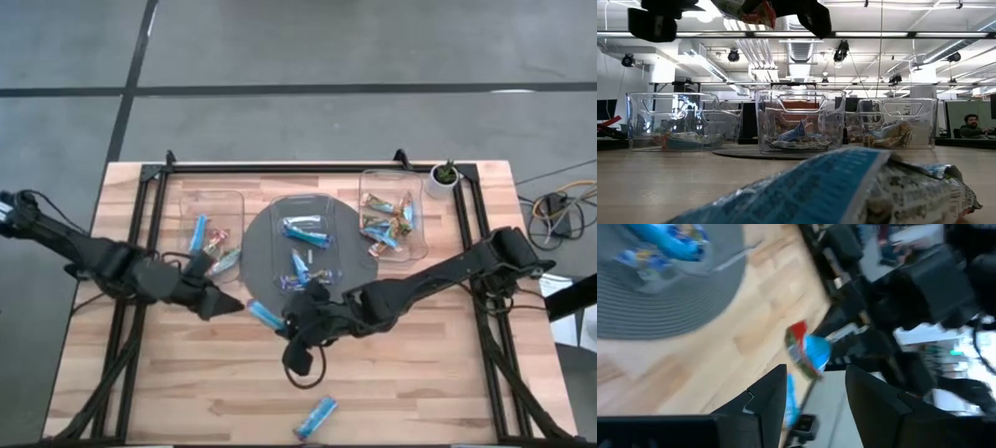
The z-distance from the camera to the blue-and-red bar located at 807,353 is 15.8 cm.
From the camera's viewpoint, the farther of the spot at 669,296 and the spot at 785,402 is the spot at 669,296.
Out of the spot at 696,318 and the spot at 873,305, closest to the camera is the spot at 873,305.
The spot at 966,272 sits 18.9 cm from the camera.
Relative to the camera, the spot at 667,233 sits at a depth of 23.8 cm.
Looking through the camera, the spot at 700,322 is about 29.9 cm away.
Measured point to point, the blue-and-red bar located at 807,353 and the spot at 785,402 are 6.5 cm apart.
